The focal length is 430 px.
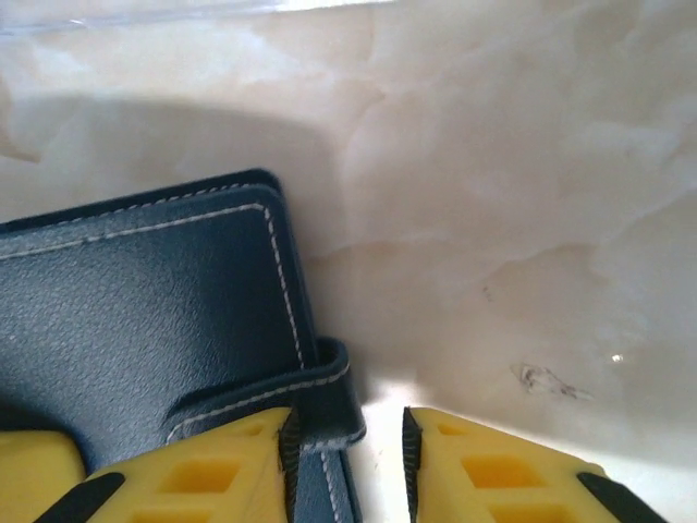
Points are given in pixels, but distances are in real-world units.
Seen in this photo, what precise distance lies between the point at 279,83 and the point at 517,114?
0.05 m

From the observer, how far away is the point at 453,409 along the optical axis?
0.325ft

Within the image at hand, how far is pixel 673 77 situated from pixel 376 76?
0.05 metres

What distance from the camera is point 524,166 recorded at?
0.08 metres

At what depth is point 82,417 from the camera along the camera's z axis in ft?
0.33

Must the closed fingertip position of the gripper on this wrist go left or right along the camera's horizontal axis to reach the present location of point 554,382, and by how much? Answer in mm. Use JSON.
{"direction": "right", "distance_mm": 43}

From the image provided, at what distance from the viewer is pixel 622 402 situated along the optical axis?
0.09 m

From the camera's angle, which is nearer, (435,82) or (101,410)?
(435,82)

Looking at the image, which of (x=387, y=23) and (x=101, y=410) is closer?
(x=387, y=23)

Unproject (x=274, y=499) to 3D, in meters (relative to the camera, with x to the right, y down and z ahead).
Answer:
(-0.013, 0.042, 0.077)

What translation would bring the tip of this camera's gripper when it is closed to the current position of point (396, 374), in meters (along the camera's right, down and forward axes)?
(0.011, -0.010, 0.007)

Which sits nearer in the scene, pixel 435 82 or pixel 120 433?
pixel 435 82

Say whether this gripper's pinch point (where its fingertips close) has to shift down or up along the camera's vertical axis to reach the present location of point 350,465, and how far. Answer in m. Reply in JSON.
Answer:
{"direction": "down", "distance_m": 0.018}

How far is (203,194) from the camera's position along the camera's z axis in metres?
0.09

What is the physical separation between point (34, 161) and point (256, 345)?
82mm

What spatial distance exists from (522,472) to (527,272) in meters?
0.04

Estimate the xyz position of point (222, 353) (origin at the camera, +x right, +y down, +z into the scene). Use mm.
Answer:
(-27, 19, 92)

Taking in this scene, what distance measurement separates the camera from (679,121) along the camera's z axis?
69 millimetres

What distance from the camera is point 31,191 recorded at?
0.12m

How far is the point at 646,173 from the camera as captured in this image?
73 millimetres

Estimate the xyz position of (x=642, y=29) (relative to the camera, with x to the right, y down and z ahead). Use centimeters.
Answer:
(4.6, -3.7, 6.7)

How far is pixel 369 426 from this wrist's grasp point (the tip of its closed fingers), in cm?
1.6

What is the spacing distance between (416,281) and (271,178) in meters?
0.04

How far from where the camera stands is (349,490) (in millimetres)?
104
